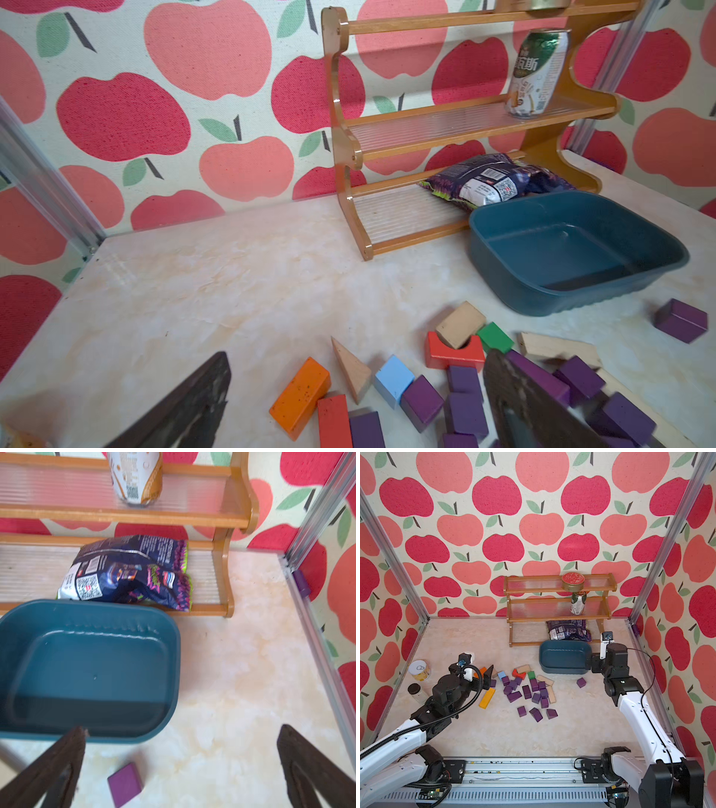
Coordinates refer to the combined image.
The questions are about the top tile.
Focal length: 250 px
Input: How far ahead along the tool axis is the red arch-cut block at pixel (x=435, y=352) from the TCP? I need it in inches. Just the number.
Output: 4.7
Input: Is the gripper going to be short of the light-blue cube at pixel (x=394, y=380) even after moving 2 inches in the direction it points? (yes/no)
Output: yes
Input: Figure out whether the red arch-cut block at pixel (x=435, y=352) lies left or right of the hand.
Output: right
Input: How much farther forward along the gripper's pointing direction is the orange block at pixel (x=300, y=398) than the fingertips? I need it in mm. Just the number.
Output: 83
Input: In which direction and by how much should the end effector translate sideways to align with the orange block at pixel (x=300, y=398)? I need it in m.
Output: 0.052 left
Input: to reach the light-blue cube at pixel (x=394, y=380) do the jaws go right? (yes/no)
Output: yes
